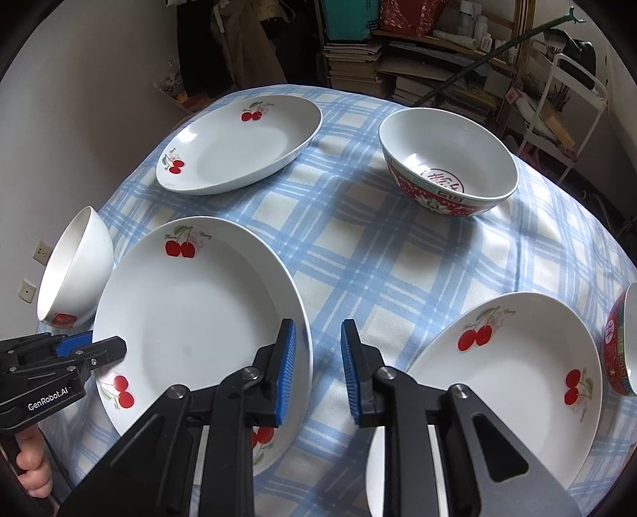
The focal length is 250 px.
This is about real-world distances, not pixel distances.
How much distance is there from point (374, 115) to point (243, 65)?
2.631ft

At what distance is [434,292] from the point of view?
0.146m

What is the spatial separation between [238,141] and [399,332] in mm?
262

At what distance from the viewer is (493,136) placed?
15.0 centimetres

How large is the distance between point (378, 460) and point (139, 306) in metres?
0.200

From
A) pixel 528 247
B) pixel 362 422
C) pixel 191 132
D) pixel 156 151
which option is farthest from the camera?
pixel 156 151

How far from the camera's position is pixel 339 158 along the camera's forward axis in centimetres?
21.2

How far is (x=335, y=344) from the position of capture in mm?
140

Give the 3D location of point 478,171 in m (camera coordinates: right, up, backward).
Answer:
(0.141, 0.081, -0.170)

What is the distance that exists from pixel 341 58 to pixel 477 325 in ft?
3.006

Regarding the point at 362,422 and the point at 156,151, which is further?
the point at 156,151

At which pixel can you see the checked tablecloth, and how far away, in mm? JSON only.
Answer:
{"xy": [358, 258], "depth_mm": 162}

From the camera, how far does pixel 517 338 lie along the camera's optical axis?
0.399 ft

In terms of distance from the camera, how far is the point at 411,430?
49 millimetres

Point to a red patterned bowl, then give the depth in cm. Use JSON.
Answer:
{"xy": [450, 171], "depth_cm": 18.8}

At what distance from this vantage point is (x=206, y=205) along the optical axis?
202 millimetres

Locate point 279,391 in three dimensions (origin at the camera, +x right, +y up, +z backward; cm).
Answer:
(-1.3, -4.2, -7.2)

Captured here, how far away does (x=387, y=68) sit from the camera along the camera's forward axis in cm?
62.5

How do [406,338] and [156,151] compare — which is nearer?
[406,338]
